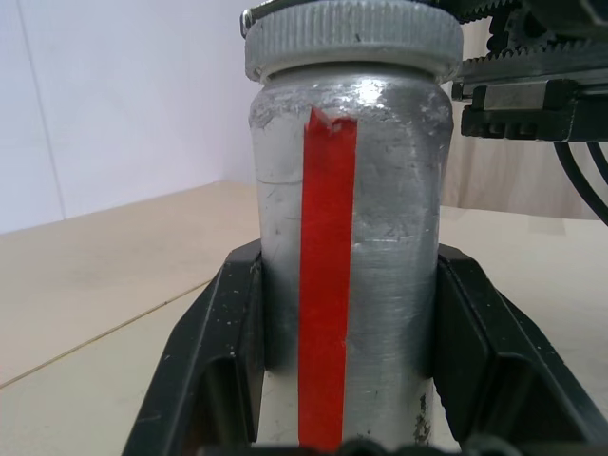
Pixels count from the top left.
Quick one: the surface at (438, 32) or the surface at (18, 433), which is farther out from the camera? Answer: surface at (18, 433)
What's the camera depth reading for the jar at pixel (347, 237)? [meters] Just the number. Answer: 0.066
Please report the distance between the lens and the surface at (446, 28). [meters] Just the number. Answer: 0.064
How far is the jar at pixel (347, 237) from the surface at (446, 28)? [meters] Just the number. Answer: 0.040
Give the depth of the surface at (278, 422) relative to the camera. [meters] Just the number. Answer: 0.084
Estimate depth: the surface at (392, 176). [meters] Just the number. Answer: 0.065
